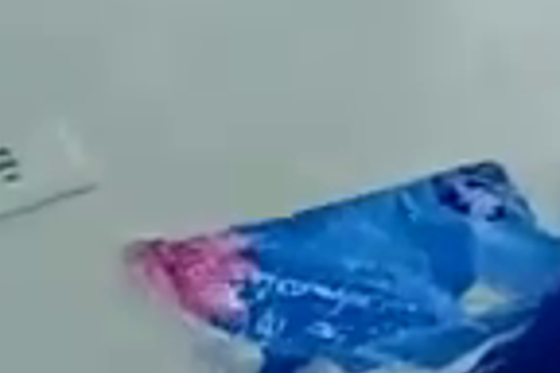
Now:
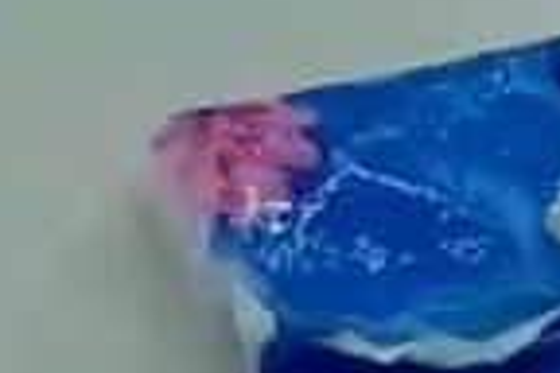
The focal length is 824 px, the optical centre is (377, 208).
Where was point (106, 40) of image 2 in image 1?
[11, 337]
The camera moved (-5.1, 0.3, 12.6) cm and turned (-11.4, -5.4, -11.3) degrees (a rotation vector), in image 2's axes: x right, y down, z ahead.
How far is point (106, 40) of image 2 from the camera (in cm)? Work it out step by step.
Match in image 1: (11, 337)
Lens distortion: too large to triangulate
Estimated depth ≈ 17.4 cm
